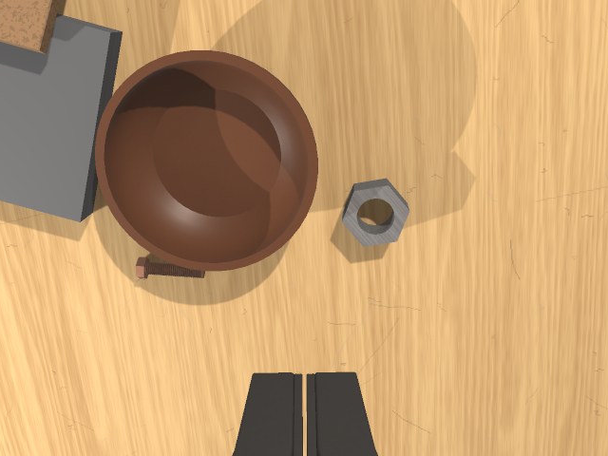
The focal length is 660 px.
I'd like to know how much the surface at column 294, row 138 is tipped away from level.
approx. 50°
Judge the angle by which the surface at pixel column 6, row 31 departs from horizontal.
approx. 16°
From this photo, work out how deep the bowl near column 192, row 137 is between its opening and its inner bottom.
approx. 2.3 centimeters
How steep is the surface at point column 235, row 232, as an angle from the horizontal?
approx. 44°
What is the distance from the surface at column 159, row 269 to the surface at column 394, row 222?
approx. 11.1 centimeters
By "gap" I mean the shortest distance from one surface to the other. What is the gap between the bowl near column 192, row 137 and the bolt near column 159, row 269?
approx. 1.6 centimeters
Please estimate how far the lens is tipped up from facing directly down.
approx. 18°
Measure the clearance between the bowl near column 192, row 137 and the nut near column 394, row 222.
approx. 1.9 centimeters
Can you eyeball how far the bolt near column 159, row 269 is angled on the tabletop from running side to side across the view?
approx. 3°
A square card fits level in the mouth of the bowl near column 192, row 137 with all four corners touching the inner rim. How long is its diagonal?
approx. 8.3 centimeters
